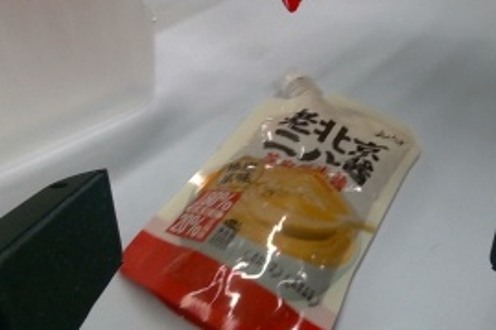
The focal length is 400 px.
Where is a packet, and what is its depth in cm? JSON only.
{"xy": [248, 253], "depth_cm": 15.7}
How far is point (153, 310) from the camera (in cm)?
16.0
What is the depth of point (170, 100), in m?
0.244
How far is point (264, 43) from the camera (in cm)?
29.7
